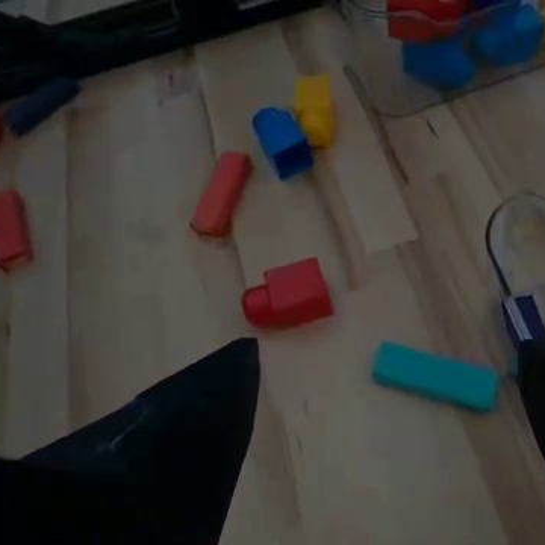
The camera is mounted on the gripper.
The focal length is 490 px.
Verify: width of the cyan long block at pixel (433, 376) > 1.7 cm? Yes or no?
Yes.
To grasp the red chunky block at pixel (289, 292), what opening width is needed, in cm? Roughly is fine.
Roughly 6 cm.
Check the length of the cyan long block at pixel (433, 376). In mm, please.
Roughly 78 mm.
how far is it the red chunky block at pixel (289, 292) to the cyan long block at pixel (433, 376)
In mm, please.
Roughly 107 mm.
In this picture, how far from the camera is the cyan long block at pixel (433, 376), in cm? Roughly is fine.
Roughly 31 cm.
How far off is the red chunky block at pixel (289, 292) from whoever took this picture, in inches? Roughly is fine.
Roughly 13 in.
